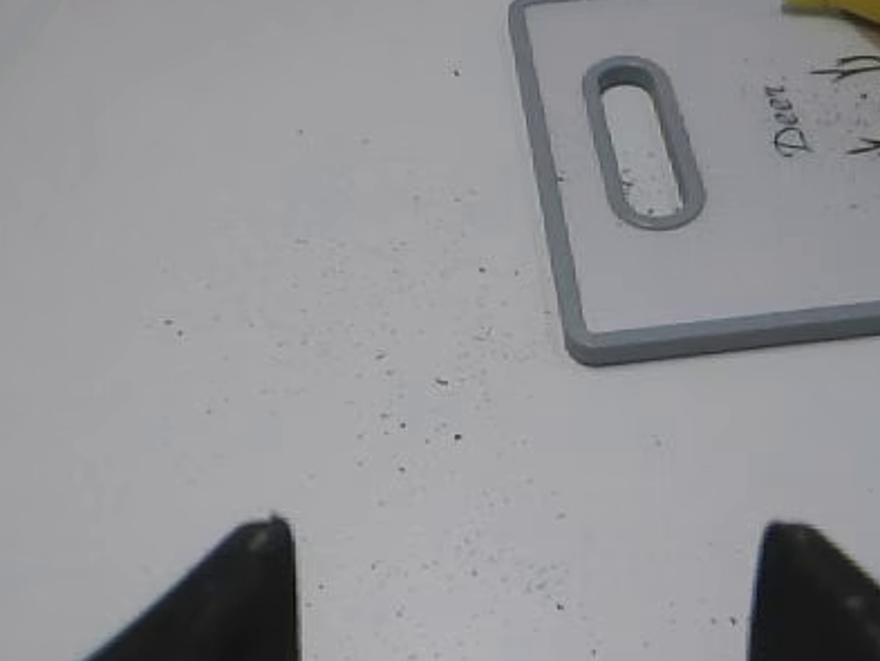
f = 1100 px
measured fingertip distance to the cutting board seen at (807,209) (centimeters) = 36
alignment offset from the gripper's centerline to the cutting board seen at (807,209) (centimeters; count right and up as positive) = [12, -4]
